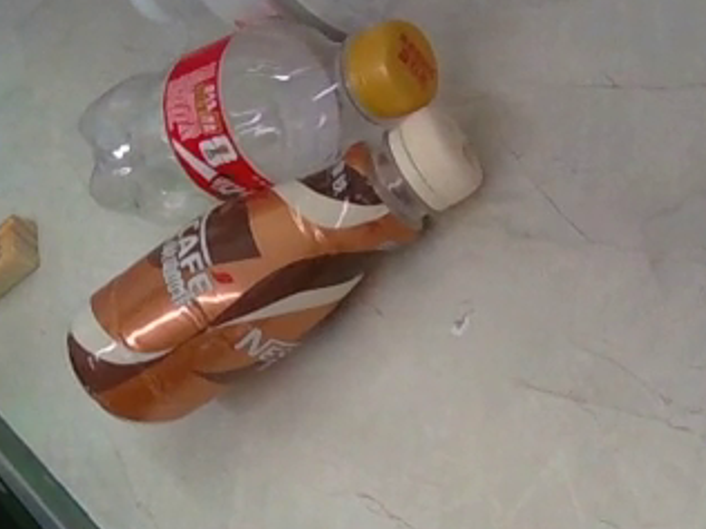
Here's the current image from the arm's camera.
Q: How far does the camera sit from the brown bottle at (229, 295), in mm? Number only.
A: 299
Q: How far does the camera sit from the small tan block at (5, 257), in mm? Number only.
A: 476
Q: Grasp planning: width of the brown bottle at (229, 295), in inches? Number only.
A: 2.0
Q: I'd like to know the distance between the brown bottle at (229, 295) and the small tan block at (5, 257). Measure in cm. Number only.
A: 25.0
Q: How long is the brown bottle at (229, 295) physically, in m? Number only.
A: 0.165
